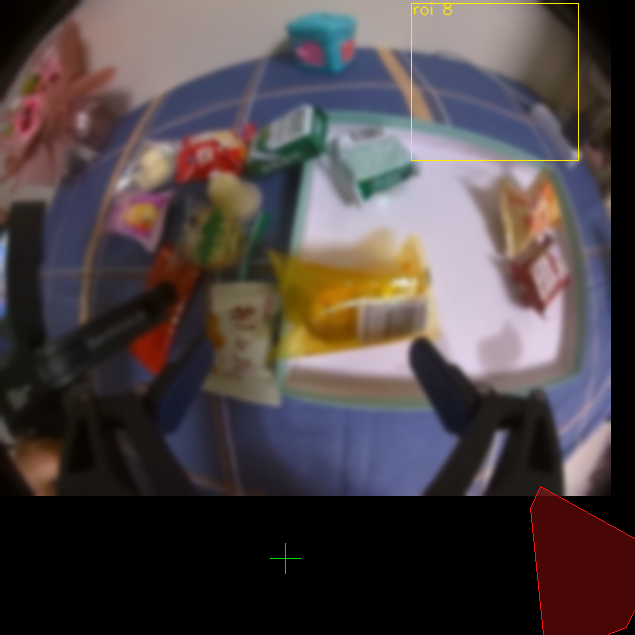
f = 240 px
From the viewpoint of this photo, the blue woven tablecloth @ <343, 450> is 138 mm away.
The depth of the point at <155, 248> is 190 mm.
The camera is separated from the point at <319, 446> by 142 mm.
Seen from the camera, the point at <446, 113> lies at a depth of 202 mm.
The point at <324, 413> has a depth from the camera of 149 mm.
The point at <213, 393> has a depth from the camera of 162 mm.
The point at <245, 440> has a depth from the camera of 149 mm.
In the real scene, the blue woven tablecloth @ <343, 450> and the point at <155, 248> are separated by 241 mm, point to point.
